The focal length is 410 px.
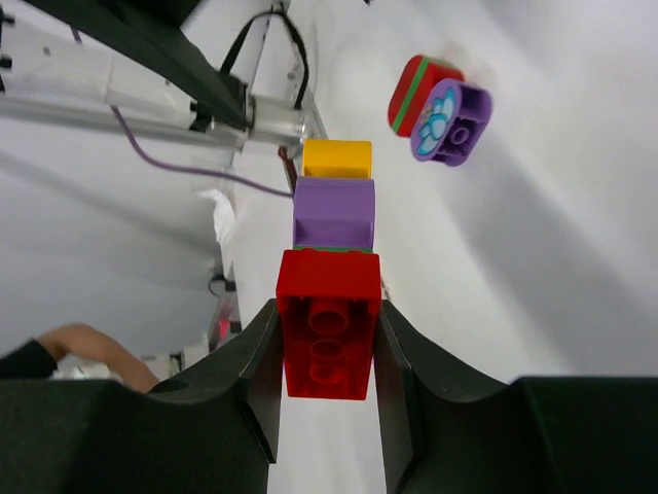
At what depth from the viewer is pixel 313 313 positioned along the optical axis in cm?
12.3

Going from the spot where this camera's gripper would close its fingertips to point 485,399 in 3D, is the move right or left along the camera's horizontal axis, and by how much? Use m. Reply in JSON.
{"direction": "right", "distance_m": 0.018}

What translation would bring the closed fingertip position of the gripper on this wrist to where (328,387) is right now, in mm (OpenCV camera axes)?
(0, 31, 7)

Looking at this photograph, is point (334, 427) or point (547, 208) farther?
point (334, 427)

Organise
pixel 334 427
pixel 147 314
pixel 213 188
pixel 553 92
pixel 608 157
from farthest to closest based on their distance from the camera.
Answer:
pixel 147 314 → pixel 213 188 → pixel 334 427 → pixel 553 92 → pixel 608 157

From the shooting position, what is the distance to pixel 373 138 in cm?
43.5

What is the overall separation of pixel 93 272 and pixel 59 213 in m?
0.283

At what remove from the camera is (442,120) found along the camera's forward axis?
0.957 feet

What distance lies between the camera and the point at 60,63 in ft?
1.382

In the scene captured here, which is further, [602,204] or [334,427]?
[334,427]

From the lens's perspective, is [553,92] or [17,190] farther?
[17,190]

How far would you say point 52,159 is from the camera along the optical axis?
97.1 cm

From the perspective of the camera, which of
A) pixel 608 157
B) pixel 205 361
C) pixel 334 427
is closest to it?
pixel 205 361

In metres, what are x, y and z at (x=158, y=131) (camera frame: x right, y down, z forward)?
(-0.386, -0.262, 0.873)

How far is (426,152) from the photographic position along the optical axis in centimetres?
30.8

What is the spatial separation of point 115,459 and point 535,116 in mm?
287

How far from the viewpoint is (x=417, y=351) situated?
0.314ft

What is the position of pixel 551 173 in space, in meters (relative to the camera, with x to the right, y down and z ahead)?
(0.132, -0.048, 0.246)

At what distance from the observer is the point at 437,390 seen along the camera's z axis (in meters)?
0.067

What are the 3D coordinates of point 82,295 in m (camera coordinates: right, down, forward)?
(-0.887, 0.153, 1.401)

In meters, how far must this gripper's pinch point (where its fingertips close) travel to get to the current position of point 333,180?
0.053

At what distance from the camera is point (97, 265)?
51.57 inches

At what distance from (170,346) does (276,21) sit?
149.3 centimetres

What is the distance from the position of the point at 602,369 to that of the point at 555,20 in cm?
21.0

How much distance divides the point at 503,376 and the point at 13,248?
1.377 metres

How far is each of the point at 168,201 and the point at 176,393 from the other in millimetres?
1225

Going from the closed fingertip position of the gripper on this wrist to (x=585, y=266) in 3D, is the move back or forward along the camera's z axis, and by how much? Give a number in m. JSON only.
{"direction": "forward", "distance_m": 0.077}
